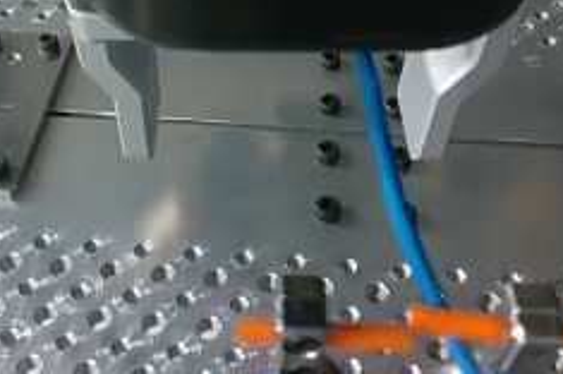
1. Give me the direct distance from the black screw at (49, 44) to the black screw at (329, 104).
14.0 cm
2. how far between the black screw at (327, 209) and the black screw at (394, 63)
9.5 cm
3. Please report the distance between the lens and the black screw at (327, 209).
29.5 cm
